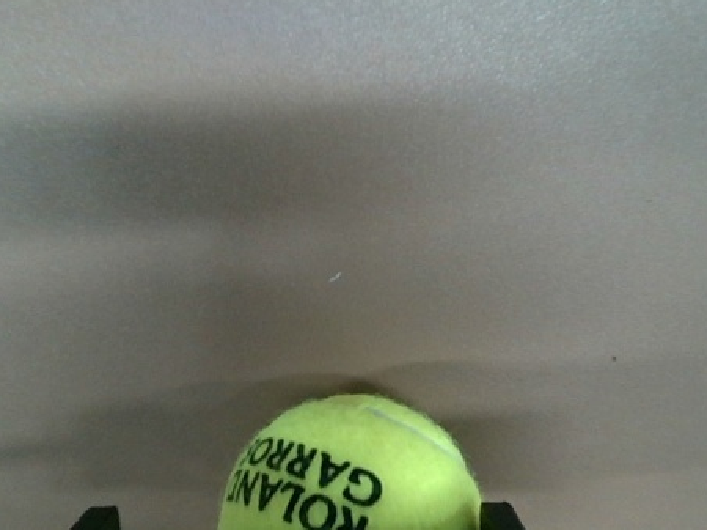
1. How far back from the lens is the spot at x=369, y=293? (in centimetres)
~17.1 centimetres
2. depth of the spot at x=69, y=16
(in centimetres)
~15.1 centimetres
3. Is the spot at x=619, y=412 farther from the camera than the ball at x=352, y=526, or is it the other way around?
The spot at x=619, y=412
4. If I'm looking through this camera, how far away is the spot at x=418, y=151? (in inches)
~6.3 inches
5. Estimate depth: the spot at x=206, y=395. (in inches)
~7.2 inches
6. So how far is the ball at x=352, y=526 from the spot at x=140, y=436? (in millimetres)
~90 millimetres
